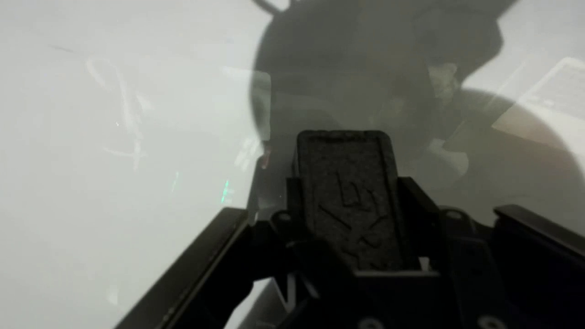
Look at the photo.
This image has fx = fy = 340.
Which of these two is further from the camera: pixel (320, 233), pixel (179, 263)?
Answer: pixel (320, 233)
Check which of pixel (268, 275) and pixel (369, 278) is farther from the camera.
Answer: pixel (268, 275)
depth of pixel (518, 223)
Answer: roughly 116 millimeters
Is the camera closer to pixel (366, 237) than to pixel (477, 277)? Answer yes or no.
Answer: no
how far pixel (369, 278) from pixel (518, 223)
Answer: roughly 62 millimeters
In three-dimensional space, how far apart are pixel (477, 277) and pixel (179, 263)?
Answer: roughly 81 millimeters
